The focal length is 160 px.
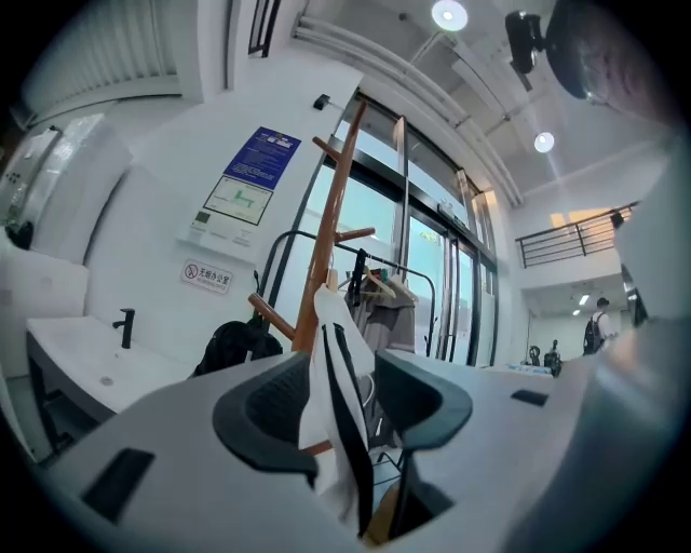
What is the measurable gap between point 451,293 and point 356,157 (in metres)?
1.837

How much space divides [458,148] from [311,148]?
3.607m

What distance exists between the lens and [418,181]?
1.975 m

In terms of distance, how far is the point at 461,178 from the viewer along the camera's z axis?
2.931m

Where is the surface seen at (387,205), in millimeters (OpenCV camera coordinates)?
(446, -719, 1638)

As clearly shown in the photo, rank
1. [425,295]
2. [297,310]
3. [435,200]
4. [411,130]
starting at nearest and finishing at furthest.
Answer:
[297,310], [425,295], [435,200], [411,130]

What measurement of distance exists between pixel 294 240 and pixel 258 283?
461 millimetres

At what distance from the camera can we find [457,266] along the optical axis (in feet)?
6.149

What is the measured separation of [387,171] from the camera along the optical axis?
1546mm

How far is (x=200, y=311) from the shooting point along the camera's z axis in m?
0.569

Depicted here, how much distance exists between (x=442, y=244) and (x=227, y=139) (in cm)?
235.3

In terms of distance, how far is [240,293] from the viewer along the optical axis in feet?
2.139

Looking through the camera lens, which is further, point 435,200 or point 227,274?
point 435,200

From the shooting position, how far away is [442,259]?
6.084 ft

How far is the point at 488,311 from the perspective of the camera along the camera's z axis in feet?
7.705

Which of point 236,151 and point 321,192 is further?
point 321,192

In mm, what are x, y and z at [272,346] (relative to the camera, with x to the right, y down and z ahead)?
(-273, 276, 553)

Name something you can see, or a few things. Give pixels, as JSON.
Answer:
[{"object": "jacket", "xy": [336, 358]}]
